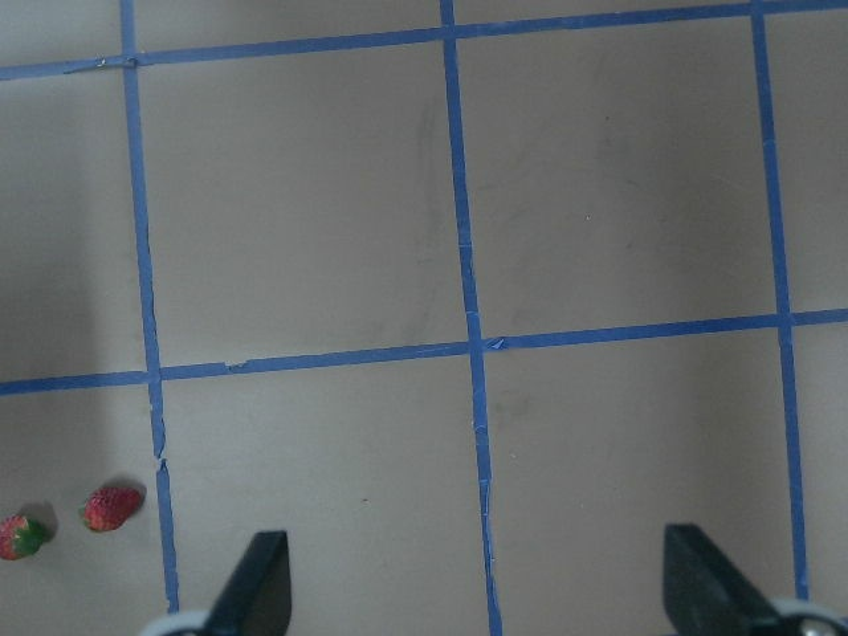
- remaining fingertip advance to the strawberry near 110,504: 27 cm.
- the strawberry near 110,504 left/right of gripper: Left.
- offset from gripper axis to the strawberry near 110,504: 24 cm left; 10 cm down.
